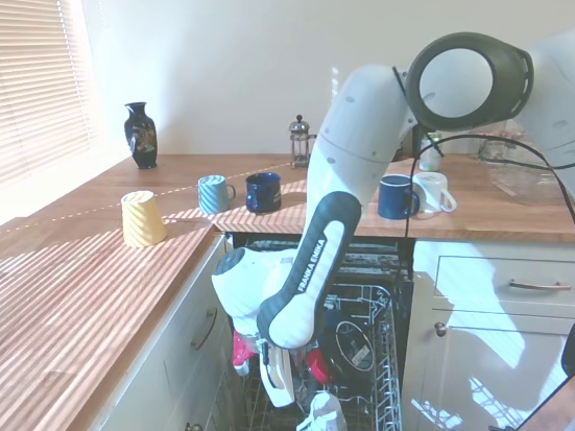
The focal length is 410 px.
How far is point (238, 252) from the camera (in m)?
0.695
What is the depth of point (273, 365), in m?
0.687
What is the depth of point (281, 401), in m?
0.688
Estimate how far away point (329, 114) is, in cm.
57.0
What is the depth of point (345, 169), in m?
0.552
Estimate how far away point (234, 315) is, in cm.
69.7
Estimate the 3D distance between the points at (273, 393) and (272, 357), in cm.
5.7
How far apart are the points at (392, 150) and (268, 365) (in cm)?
39.8
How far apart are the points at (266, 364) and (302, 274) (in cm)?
20.1
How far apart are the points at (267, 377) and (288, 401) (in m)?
0.065
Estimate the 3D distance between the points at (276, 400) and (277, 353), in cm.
7.4
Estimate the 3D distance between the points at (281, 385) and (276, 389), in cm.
1.2
